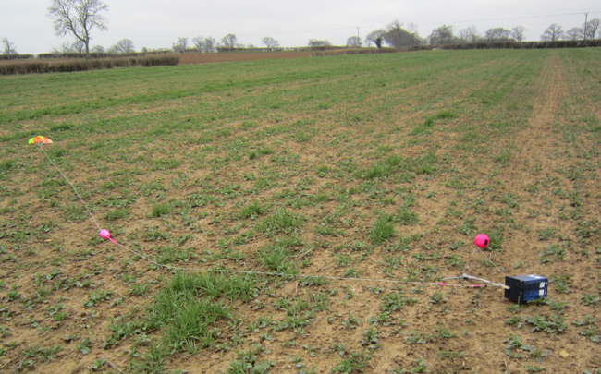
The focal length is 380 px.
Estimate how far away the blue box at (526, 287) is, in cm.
277.0
